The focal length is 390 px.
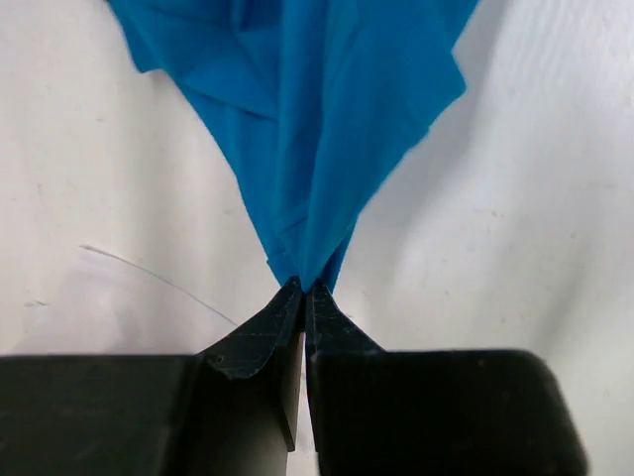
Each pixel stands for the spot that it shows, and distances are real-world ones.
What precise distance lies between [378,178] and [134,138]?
14.4 centimetres

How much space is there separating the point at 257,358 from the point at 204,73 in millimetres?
160

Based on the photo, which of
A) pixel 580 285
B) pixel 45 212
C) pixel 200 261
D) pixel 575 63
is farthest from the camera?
pixel 45 212

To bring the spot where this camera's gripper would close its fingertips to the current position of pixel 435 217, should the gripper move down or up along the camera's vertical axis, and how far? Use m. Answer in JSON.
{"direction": "up", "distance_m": 0.028}

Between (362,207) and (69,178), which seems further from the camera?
(69,178)

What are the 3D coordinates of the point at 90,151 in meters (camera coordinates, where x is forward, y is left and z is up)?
(0.234, 0.139, 0.056)

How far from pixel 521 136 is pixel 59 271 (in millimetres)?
309

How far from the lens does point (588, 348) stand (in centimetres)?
17.3

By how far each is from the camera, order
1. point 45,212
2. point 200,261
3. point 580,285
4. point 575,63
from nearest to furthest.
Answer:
point 575,63 → point 580,285 → point 200,261 → point 45,212

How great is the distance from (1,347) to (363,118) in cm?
39.5

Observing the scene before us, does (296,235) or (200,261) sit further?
(200,261)

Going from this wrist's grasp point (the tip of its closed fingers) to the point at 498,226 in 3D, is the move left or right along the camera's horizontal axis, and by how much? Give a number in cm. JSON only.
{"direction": "right", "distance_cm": 8.4}

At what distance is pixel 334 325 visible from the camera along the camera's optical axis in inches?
3.71

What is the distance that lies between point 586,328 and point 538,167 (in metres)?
0.077

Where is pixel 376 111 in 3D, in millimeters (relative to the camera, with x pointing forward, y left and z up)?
(159, -23, 54)

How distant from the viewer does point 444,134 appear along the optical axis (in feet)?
0.534

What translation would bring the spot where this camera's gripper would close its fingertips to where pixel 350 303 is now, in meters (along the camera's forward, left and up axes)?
(0.058, -0.022, -0.016)

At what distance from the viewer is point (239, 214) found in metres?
0.212

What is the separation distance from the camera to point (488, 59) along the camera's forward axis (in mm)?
148

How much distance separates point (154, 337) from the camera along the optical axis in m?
0.272

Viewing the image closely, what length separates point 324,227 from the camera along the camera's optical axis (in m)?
0.155

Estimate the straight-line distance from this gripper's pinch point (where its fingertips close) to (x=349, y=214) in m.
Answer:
0.036

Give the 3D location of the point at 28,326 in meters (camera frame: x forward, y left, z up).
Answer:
(0.325, 0.248, -0.071)

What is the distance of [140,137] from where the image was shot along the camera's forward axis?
21.7 centimetres

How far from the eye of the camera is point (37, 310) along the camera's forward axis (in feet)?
1.023
